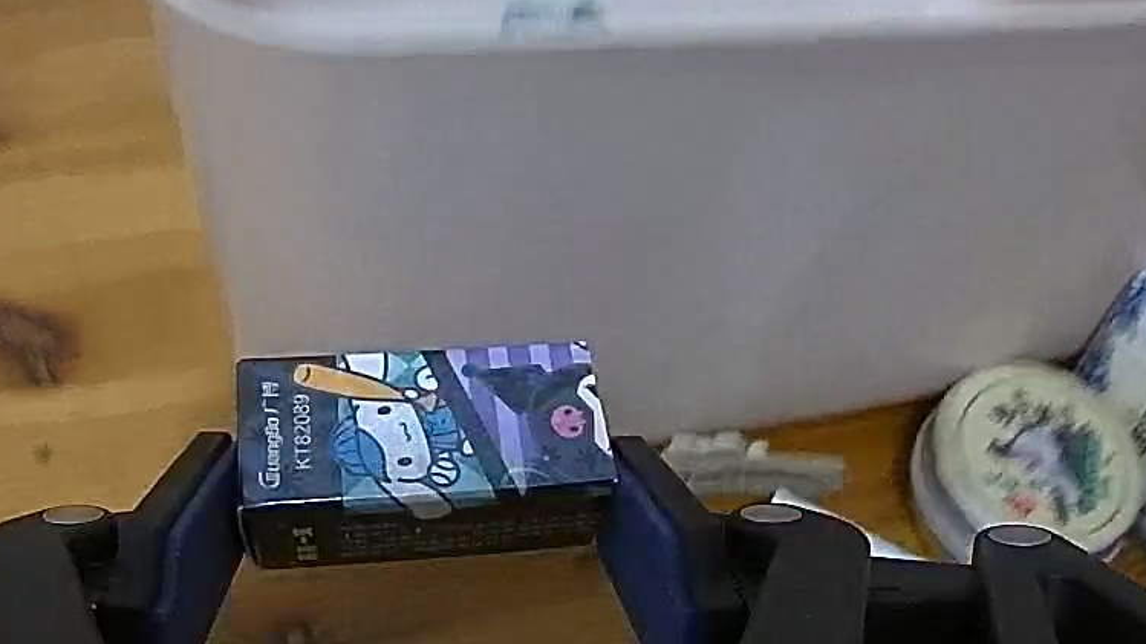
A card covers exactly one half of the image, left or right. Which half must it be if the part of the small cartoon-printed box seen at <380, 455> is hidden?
left
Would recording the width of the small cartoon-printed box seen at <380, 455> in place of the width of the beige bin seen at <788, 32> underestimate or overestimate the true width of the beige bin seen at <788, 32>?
underestimate
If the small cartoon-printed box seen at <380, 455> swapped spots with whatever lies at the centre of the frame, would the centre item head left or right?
left
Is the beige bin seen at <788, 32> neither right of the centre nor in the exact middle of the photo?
no
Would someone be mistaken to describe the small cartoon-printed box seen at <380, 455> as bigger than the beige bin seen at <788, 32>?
yes
